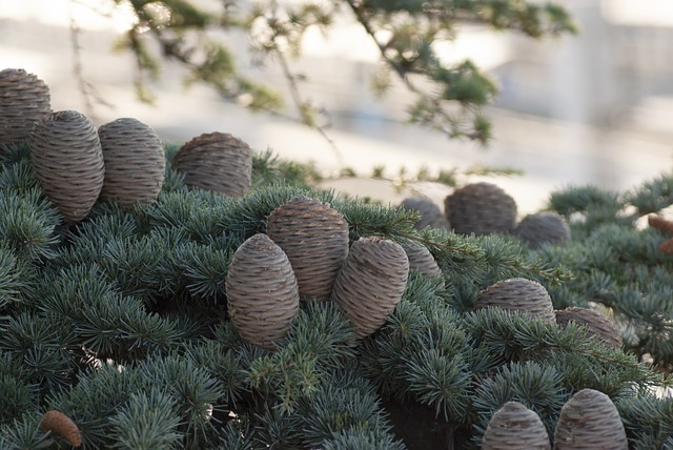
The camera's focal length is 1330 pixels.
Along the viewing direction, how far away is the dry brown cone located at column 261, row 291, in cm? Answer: 90.1
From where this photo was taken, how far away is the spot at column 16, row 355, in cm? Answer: 92.5
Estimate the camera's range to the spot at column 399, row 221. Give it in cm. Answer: 99.7
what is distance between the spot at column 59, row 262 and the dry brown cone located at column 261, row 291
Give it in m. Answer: 0.182
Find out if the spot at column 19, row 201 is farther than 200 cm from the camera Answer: No.
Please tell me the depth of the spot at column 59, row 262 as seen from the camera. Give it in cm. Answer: 99.3
